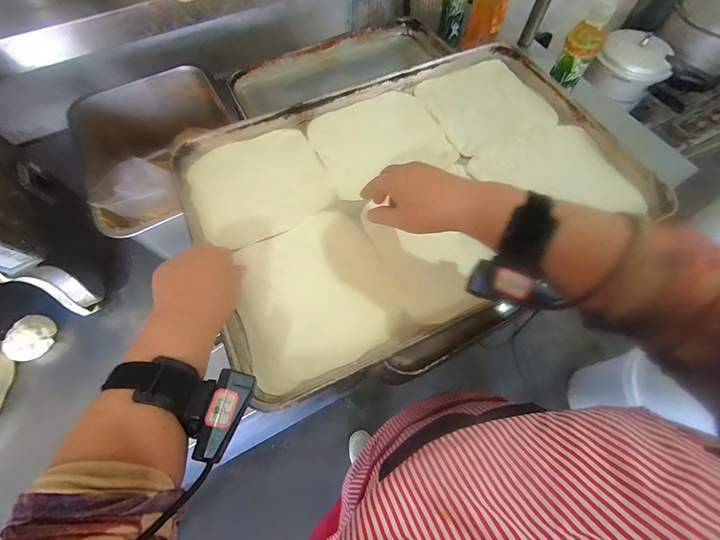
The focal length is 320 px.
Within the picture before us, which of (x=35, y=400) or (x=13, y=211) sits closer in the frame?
(x=13, y=211)

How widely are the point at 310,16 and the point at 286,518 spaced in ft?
5.143

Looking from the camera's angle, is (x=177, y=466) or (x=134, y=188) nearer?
(x=177, y=466)

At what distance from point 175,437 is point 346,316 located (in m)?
0.201

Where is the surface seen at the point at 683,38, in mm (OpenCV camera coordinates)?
(1318, -943, 1299)

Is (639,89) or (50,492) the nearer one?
(50,492)

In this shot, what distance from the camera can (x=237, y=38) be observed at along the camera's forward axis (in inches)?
31.36

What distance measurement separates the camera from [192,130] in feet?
2.243

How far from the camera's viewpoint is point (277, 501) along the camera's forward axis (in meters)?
1.114

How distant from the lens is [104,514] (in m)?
0.186

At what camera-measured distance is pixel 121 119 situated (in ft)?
2.098

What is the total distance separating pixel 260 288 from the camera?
0.386m

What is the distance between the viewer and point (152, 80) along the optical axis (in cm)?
63.0

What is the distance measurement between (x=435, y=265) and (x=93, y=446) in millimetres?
355

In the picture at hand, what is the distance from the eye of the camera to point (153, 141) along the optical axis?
2.312 feet

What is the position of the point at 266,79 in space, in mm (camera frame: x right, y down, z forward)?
(-171, -351, 587)

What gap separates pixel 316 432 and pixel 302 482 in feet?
0.547

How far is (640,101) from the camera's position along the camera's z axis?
1.296m

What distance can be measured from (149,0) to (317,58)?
270 mm

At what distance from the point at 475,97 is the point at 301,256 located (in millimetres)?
412

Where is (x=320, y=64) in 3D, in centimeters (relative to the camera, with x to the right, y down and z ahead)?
(-7.6, -39.4, 61.1)

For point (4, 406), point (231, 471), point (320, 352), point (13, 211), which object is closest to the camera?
point (320, 352)

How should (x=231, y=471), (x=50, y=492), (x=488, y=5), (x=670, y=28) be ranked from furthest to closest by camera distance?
(x=670, y=28) → (x=231, y=471) → (x=488, y=5) → (x=50, y=492)
